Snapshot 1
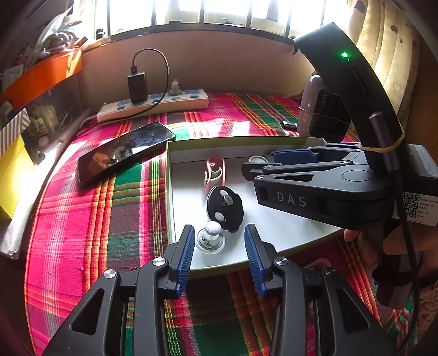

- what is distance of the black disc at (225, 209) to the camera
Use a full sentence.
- The photo places the black disc at (225, 209) at a depth of 151 mm.
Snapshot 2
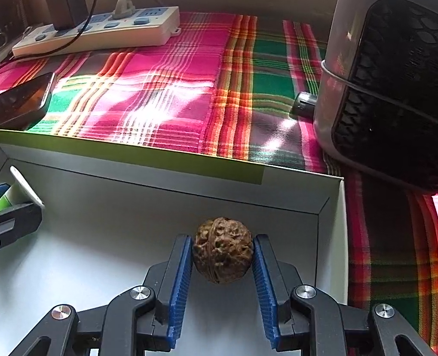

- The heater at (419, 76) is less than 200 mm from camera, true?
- yes
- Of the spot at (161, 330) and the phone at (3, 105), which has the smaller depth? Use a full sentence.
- In this photo, of the spot at (161, 330) and the phone at (3, 105), the one closer to the camera is the spot at (161, 330).
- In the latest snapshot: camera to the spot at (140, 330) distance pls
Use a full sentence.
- Along the camera's viewing axis, the spot at (140, 330) is 66 mm out.
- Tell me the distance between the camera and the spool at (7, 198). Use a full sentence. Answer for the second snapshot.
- Looking through the camera, the spool at (7, 198) is about 119 mm away.
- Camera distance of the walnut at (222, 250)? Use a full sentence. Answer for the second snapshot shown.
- The camera sees the walnut at (222, 250) at a depth of 107 mm.
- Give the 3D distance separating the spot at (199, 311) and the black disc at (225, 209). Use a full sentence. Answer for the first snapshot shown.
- The vector from the spot at (199, 311) to the black disc at (225, 209) has a length of 93 mm.
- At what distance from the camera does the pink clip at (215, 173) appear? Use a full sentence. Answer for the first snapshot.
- The pink clip at (215, 173) is at a depth of 188 mm.
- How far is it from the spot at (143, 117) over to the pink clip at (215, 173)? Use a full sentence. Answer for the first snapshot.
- Going straight from the spot at (143, 117) to the pink clip at (215, 173) covers 237 mm.
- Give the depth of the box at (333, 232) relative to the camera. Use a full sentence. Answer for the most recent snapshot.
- From the lens, the box at (333, 232) is about 111 mm away.
